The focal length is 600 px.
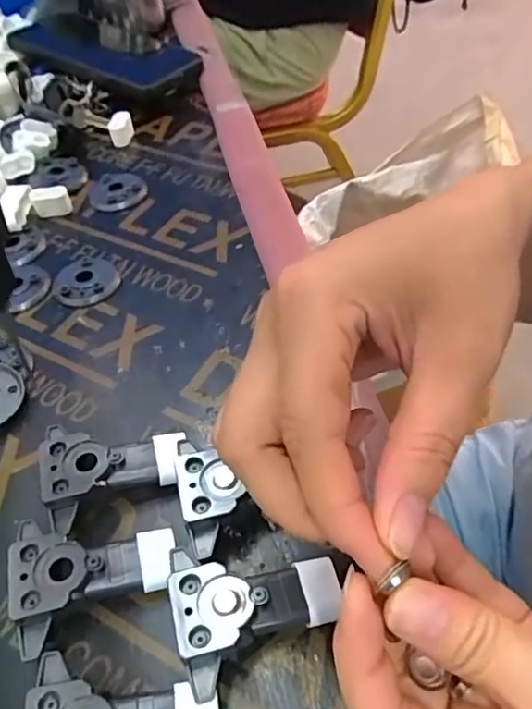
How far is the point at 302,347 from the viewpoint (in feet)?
0.54

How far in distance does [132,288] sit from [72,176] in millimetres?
140

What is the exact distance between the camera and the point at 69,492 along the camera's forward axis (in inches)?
10.10

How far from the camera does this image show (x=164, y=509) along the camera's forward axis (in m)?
0.28

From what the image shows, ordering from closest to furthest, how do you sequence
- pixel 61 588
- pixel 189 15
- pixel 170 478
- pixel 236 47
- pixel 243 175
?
pixel 61 588 → pixel 170 478 → pixel 243 175 → pixel 189 15 → pixel 236 47

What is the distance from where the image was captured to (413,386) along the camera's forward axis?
169 mm

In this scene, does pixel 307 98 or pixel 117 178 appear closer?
pixel 117 178

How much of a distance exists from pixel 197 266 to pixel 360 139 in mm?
1780

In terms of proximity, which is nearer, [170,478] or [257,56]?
[170,478]

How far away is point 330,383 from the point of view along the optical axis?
160 mm

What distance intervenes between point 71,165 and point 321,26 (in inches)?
30.75

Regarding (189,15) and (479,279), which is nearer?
(479,279)

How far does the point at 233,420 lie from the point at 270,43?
1034 mm

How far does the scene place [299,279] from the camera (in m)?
0.17

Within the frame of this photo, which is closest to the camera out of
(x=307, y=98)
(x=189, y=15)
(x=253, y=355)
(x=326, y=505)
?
(x=326, y=505)

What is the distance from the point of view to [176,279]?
1.248ft

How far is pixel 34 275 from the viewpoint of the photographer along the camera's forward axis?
1.275 feet

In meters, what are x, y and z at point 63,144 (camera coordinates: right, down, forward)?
(-0.159, -0.163, 0.490)

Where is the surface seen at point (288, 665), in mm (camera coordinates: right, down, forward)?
(9, 120, 224)

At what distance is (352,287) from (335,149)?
3.707 ft

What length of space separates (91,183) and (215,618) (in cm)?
35.4

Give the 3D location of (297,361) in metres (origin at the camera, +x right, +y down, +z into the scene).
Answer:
(0.009, 0.002, 0.164)

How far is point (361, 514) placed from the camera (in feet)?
0.51
